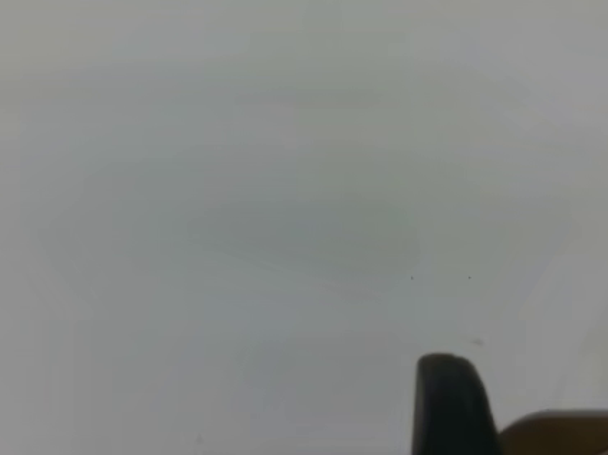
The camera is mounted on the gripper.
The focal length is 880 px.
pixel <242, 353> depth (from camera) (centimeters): 48
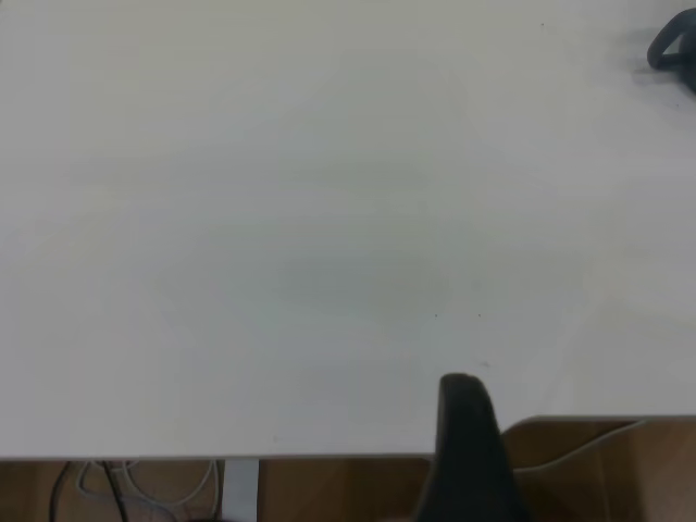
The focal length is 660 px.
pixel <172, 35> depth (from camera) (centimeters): 60
